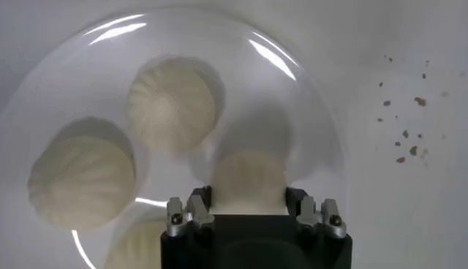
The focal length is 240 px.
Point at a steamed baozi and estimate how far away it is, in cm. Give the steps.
Position in the image: (82, 179)
Edges: (81, 137), (81, 229)
Size in the image = 229 − 137 = 92 px
Physical size ≈ 7.9 cm
Depth = focal length × physical size ÷ size in the image = 240 × 7.9 ÷ 92 = 20.6 cm
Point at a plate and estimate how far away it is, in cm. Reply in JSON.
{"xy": [273, 118], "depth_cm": 24.2}
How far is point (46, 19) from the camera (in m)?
0.232
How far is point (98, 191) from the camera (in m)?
0.199
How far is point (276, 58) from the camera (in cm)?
23.5
